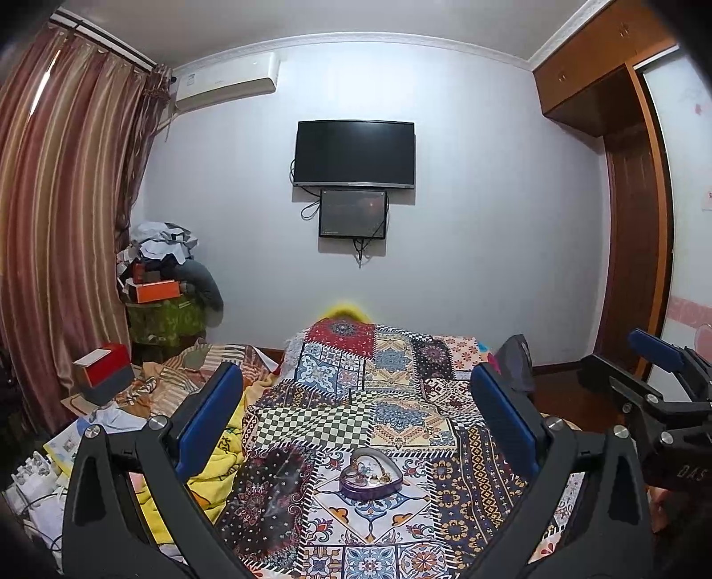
**What's the distance from my viewpoint to the dark television at pixel <354, 154>?**
1.51 m.

**Let me know the depth of the orange box at pixel <158, 291>.**
1.28 m.

**how far away is the yellow blanket at pixel <216, 463> from the camera in this shot**
0.43 m.

**Could you estimate how far the spot at pixel <204, 288> is from the camera?**
1.60 m.

**Out of the smaller screen at pixel <353, 214> and the purple heart-shaped box at pixel <370, 478>, which is closer in?**
The purple heart-shaped box.

**What's the 3D distance the smaller screen at pixel <353, 214> to the spot at pixel <430, 259>?**
0.56 m.

**Quick one: the air conditioner at pixel <225, 87> or the patchwork quilt at pixel <392, 414>, which is farther out from the camera?**
The air conditioner.

